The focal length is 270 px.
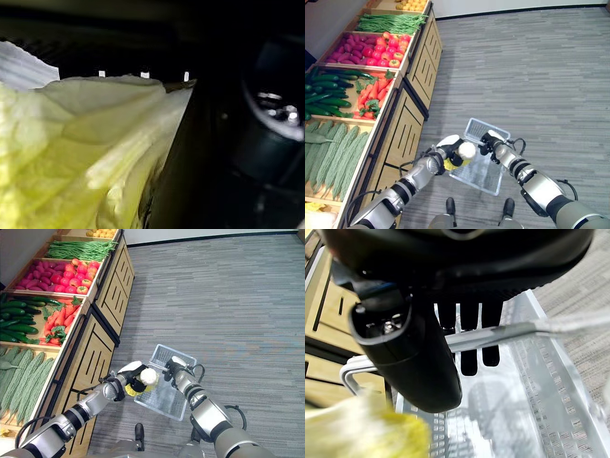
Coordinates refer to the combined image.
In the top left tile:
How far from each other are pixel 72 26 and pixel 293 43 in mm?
42

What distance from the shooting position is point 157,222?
0.072 metres

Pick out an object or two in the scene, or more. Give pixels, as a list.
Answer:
- yellow leaves [29, 196]

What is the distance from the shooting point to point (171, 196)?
6.5 cm

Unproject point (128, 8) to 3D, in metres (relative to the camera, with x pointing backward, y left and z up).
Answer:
(-0.051, 0.004, 0.018)

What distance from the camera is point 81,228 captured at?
0.081 meters

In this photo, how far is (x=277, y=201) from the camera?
5.1 cm

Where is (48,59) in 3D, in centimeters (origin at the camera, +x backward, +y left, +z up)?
(-7.7, 2.9, 1.5)

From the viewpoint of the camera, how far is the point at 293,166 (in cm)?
4.7

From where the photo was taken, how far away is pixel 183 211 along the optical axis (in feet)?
0.201

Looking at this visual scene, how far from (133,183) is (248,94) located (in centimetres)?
4.7

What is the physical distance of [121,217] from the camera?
0.082 metres

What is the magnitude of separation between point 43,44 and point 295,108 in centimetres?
5.6

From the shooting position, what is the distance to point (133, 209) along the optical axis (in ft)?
0.271
